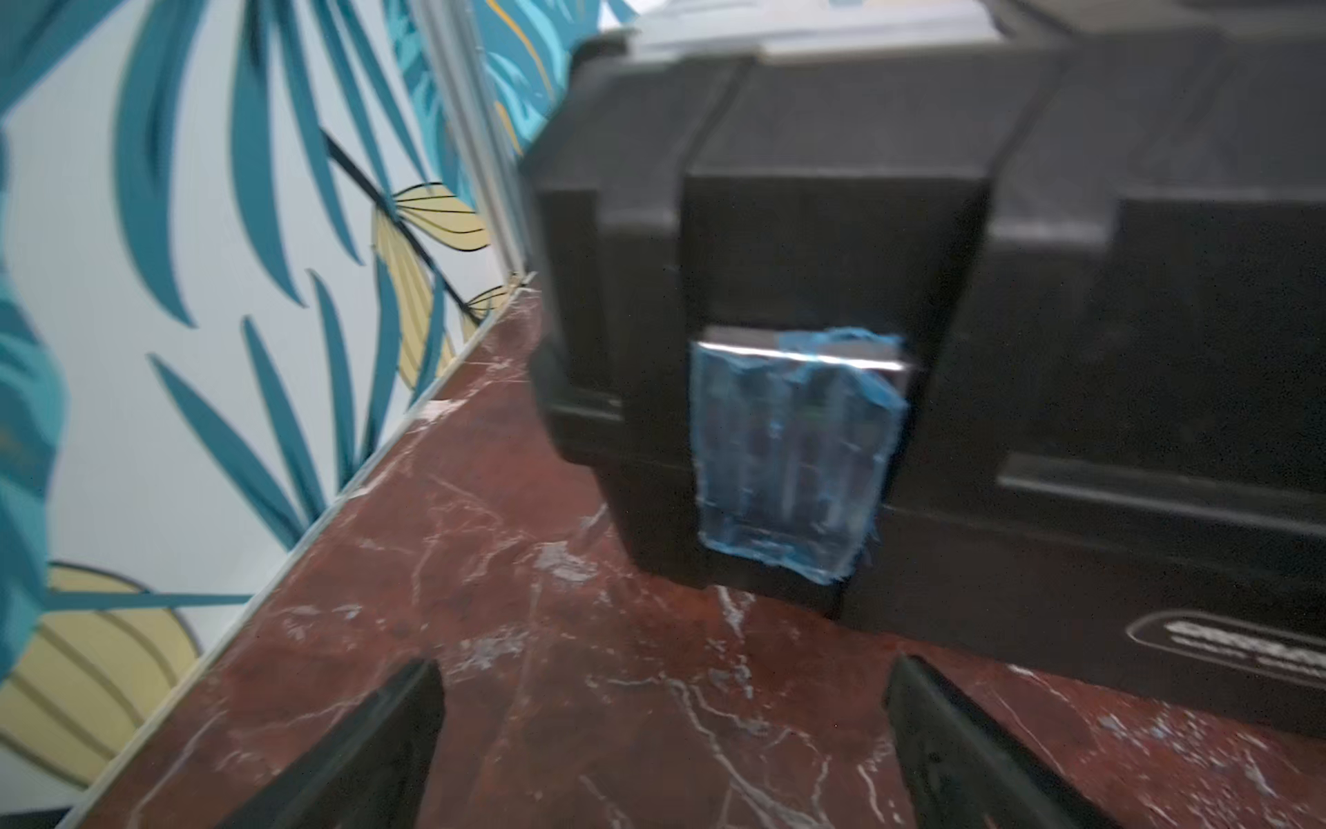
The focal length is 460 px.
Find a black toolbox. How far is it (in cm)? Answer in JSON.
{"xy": [1052, 199], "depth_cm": 7.3}
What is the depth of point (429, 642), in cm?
20.5
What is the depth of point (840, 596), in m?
0.17
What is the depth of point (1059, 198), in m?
0.07
